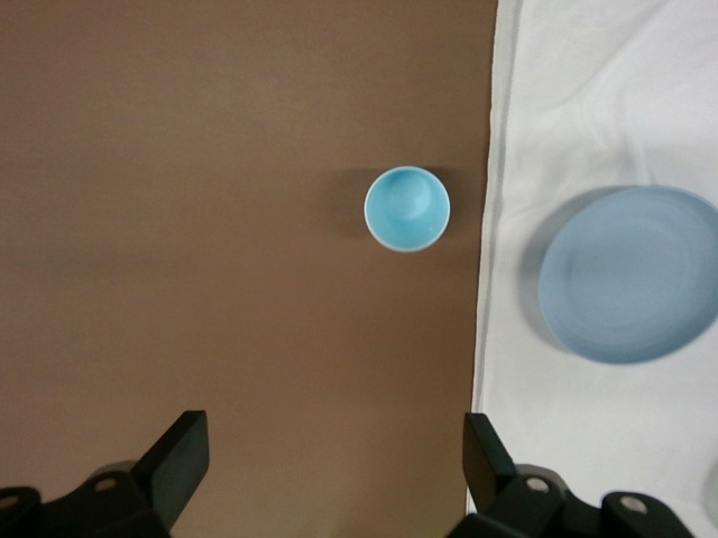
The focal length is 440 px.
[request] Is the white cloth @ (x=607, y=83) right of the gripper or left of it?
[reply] Right, as far as I can tell.
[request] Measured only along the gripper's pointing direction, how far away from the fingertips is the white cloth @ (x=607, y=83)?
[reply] 269 mm along the approach axis.
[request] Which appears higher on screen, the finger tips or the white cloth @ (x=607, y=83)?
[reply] In the picture, the white cloth @ (x=607, y=83) appears higher than the finger tips.
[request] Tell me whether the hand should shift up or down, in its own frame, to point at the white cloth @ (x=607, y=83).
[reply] Move up.
